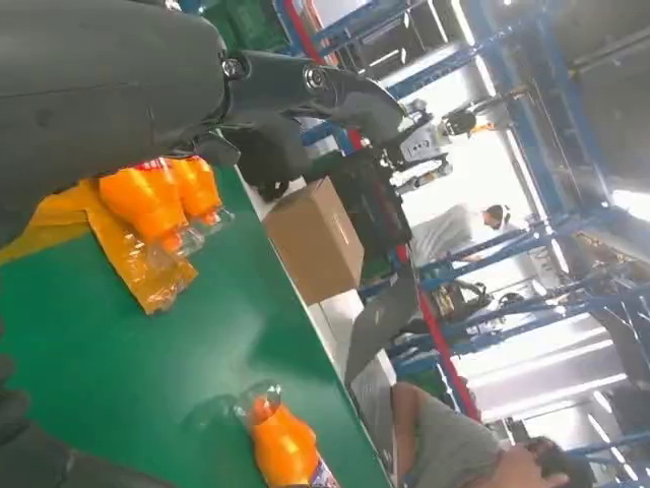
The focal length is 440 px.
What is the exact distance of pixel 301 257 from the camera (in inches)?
37.06

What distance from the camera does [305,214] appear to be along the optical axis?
922 mm

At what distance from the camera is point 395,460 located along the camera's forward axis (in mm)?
1098

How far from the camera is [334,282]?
0.948m

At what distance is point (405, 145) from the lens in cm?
381.8

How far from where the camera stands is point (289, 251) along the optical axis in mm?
942

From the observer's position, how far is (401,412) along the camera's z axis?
1.265 m
